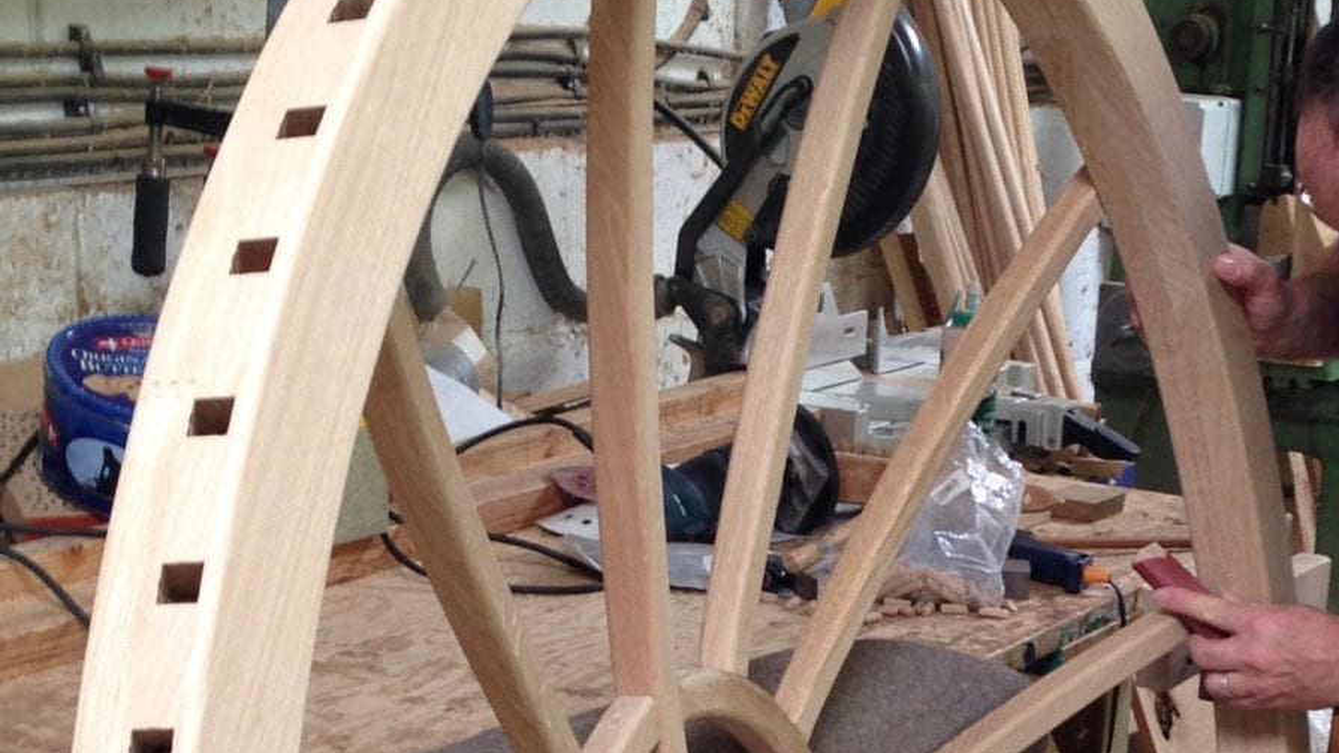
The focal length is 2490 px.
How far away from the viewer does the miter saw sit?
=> 2.63 meters
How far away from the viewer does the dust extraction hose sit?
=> 3.18 meters
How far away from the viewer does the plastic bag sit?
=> 2.41 meters
